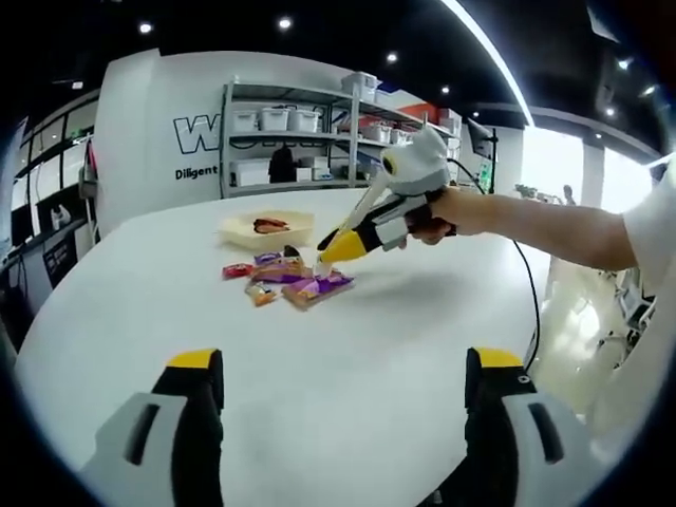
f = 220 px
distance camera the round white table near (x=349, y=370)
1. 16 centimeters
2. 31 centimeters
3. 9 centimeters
1
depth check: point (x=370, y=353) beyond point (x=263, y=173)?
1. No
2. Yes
1
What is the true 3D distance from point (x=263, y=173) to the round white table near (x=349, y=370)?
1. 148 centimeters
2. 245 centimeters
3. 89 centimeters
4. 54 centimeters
2
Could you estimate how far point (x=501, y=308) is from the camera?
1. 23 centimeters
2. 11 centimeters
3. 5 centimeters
1
